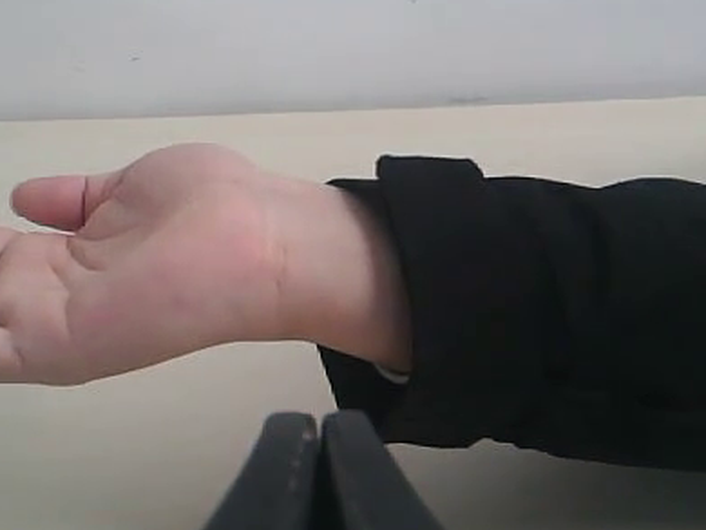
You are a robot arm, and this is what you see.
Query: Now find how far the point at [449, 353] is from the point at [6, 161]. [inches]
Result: 18.1 in
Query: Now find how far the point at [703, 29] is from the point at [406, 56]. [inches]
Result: 8.5 in
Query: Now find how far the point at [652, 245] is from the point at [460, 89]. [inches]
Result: 17.4 in
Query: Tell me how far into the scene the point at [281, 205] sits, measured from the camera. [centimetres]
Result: 24.8 cm
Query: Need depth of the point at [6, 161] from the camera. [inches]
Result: 23.8 in
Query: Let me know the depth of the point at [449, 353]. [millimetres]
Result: 241 mm
